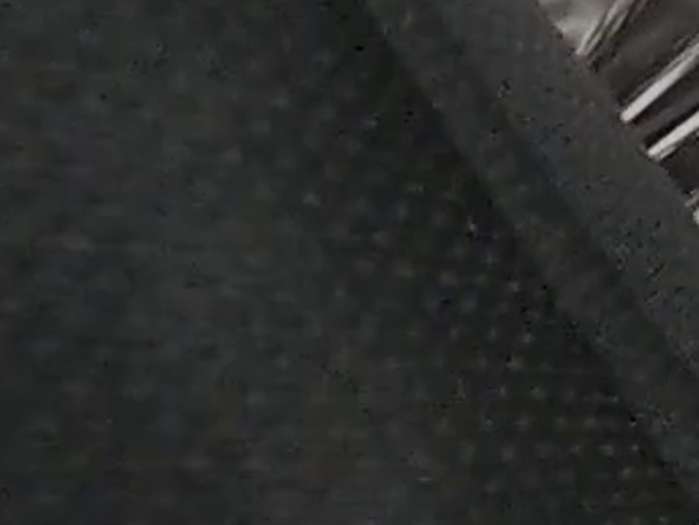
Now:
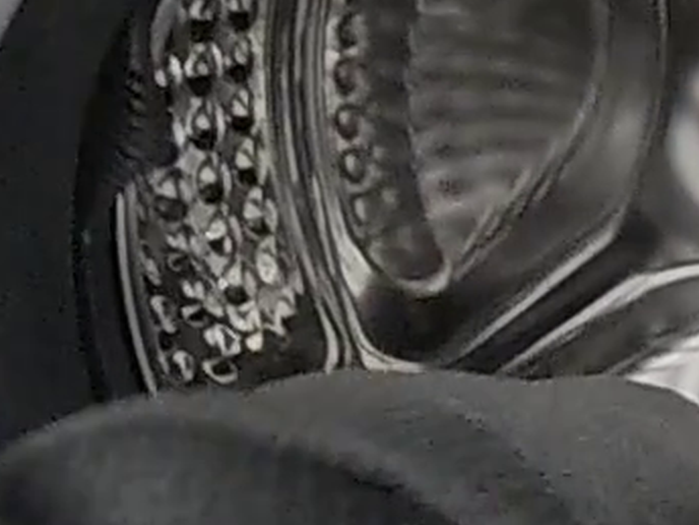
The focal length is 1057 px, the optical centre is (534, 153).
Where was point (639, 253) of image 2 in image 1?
out of view
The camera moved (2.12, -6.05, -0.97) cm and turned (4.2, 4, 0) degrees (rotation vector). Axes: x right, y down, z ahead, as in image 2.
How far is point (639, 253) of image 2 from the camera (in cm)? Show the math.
In image 1: out of view, so can't triangulate
Depth by eye ≈ 48.9 cm
